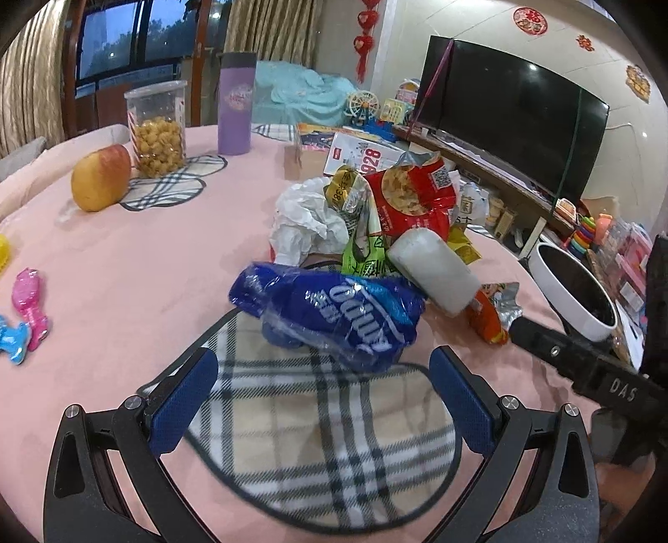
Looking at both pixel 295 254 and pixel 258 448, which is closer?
pixel 258 448

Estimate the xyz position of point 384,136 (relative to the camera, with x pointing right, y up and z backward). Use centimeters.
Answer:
(43.7, 96.4, -157.3)

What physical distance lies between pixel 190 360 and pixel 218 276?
0.11m

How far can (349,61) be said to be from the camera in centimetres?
173.4

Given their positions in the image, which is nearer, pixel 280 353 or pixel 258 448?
pixel 258 448

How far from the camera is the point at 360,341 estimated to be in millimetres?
121

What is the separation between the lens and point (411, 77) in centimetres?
145.1

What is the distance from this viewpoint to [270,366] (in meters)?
0.14

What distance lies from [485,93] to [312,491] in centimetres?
174.6

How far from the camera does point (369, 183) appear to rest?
0.643 ft

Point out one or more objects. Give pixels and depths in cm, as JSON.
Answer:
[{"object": "green wrapper", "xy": [368, 255], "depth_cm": 18.6}, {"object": "red snack bag", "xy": [413, 196], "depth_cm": 18.4}, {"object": "checked mat", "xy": [326, 439], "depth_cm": 11.6}, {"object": "pink tablecloth", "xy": [125, 259], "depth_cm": 18.1}, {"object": "crumpled blue plastic wrapper", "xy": [330, 313], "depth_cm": 12.6}, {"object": "purple cup", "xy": [236, 109], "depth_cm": 35.0}]

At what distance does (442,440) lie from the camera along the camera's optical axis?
118 mm

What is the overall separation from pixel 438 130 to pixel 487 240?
4.809 ft

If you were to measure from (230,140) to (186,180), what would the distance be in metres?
0.13

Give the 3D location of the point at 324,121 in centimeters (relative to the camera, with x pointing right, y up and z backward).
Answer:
(1.9, 113.1, -166.5)

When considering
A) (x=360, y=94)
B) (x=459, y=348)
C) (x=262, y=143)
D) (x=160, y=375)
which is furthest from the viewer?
(x=360, y=94)

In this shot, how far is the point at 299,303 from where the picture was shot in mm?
129

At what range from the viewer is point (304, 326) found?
0.13 meters
